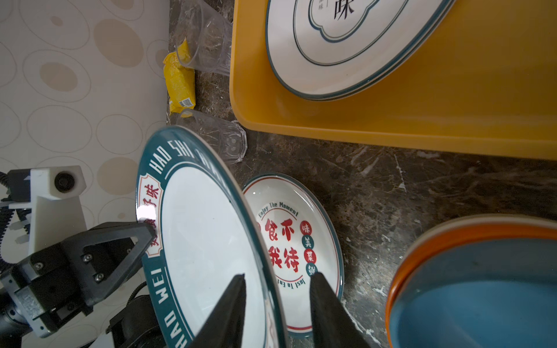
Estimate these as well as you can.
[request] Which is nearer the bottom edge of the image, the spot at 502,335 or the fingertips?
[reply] The spot at 502,335.
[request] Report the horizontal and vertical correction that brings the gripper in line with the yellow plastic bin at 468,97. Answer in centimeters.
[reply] Right: 14.8 cm and up: 6.9 cm.
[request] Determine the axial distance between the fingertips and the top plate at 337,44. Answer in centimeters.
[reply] 17.6 cm.
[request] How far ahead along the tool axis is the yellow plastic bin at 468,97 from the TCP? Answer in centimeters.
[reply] 9.4 cm.
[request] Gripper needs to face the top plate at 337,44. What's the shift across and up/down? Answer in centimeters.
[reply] Right: 6.4 cm and up: 10.8 cm.
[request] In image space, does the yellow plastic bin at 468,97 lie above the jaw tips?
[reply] Yes.
